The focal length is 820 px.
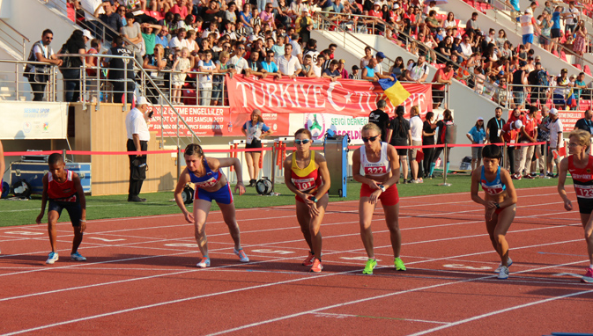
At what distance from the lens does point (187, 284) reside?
358 inches

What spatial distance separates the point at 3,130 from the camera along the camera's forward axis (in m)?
18.3

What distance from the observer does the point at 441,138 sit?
24887mm

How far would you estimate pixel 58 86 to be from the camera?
71.3 ft

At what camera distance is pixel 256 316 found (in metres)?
7.51

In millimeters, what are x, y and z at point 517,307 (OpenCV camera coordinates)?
(2095, 1323, 7814)

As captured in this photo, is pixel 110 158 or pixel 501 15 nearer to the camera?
pixel 110 158

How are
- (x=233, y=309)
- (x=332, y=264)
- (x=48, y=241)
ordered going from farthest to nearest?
(x=48, y=241) > (x=332, y=264) > (x=233, y=309)

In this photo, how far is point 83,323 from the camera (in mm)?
7273

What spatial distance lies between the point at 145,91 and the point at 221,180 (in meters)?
12.1

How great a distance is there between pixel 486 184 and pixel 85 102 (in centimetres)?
1223

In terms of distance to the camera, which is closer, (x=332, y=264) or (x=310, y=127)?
(x=332, y=264)

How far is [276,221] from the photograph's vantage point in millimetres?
14877

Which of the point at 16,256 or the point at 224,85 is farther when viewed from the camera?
the point at 224,85

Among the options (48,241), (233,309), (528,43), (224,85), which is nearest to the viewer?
(233,309)

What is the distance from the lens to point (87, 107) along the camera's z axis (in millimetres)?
19235

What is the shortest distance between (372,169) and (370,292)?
1.81 metres

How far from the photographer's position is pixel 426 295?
8.41 m

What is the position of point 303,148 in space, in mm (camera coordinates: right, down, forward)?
(84, -237, 9851)

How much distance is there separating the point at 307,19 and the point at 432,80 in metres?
5.06

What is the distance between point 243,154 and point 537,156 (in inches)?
390

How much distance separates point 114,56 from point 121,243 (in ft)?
25.7

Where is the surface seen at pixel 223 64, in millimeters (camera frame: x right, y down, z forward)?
(-2065, -2924, 23293)
